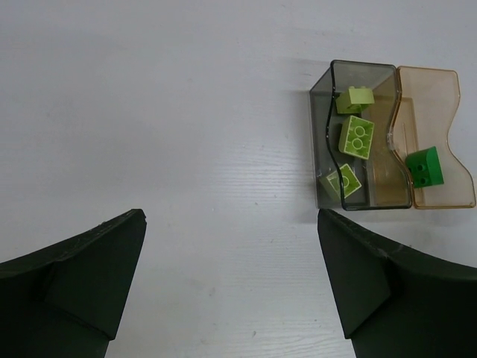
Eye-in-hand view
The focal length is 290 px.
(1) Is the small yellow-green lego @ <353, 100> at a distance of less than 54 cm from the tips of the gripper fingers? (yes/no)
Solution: yes
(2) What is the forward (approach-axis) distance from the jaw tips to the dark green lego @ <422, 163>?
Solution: Approx. 15.6 cm.
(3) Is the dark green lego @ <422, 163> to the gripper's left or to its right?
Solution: My answer: right.
